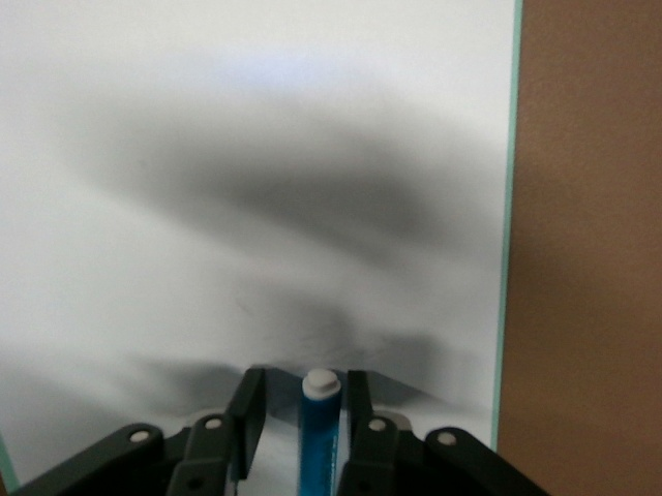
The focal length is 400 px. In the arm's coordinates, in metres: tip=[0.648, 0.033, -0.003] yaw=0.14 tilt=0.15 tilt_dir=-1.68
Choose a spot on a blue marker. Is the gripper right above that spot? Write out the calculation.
Blue marker: at (318, 434)
Where the gripper would land: (307, 395)
Gap right in the picture: about 0.005 m
Gap up in the picture: about -0.005 m
Picture right, in the arm's axes = (cos(yaw), sin(yaw)) = (cos(0.14), sin(0.14)) = (0.990, 0.140)
Picture up, in the arm's axes = (-sin(yaw), cos(yaw)) = (-0.140, 0.990)
Move = gap right * picture right + gap up * picture up = 0.005 * (0.990, 0.140) + (-0.005) * (-0.140, 0.990) = (0.006, -0.004) m
New position = tip + move = (0.648, 0.033) + (0.006, -0.004) = (0.654, 0.029) m
Distance to move = sqrt(0.006^2 + (-0.004)^2) = 0.007 m
Lined up (within 0.02 m)? 0.007 < 0.02, so yes
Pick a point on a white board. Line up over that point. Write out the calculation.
White board: at (260, 155)
Where the gripper would land: (307, 395)
Gap right in the picture: about -0.014 m
Gap up in the picture: about 0.096 m
Picture right, in the arm's axes = (cos(yaw), sin(yaw)) = (cos(0.14), sin(0.14)) = (0.990, 0.140)
Picture up, in the arm's axes = (-sin(yaw), cos(yaw)) = (-0.140, 0.990)
Move = gap right * picture right + gap up * picture up = -0.014 * (0.990, 0.140) + 0.096 * (-0.140, 0.990) = (-0.027, 0.093) m
New position = tip + move = (0.648, 0.033) + (-0.027, 0.093) = (0.621, 0.126) m
Distance to move = sqrt((-0.027)^2 + 0.093^2) = 0.097 m
Lined up to begin with (within 0.02 m)? 0.097 >= 0.02, so no
